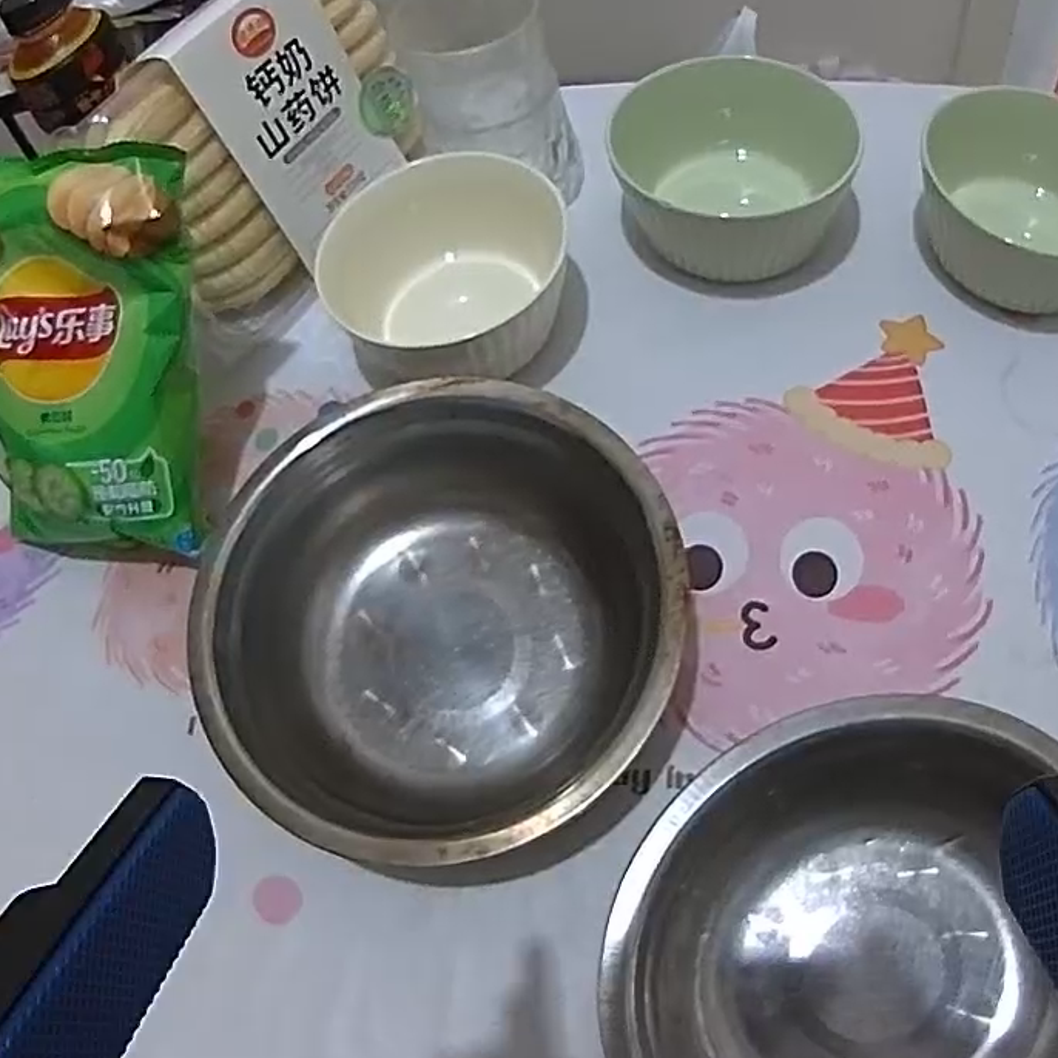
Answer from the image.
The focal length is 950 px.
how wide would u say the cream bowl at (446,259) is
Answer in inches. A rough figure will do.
4in
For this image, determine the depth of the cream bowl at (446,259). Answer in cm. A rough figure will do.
45cm
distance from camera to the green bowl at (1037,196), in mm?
438mm
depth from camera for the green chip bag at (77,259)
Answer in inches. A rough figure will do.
13in
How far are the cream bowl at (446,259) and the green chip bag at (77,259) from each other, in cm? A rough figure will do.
18cm
